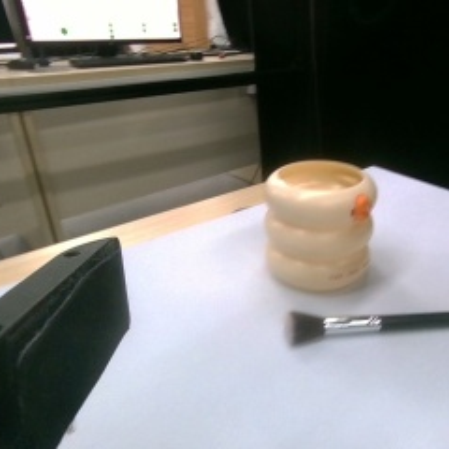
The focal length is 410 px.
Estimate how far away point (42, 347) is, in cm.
6.1
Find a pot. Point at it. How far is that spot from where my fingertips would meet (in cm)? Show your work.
Where the fingertips would meet: at (313, 251), depth ≈ 11.4 cm
Pot: at (318, 223), depth ≈ 33.7 cm
Forward = object depth - fingertip depth = 33.7 - 11.4 = 22.3 cm
Right of the fingertips ≈ 2.4 cm
Down from the fingertips ≈ -0.9 cm
Distance = √(forward² + right² + down²) = √(22.3² + 2.4² + (-0.9)²) = 22.4 cm
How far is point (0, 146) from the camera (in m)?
1.274
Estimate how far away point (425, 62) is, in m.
1.143
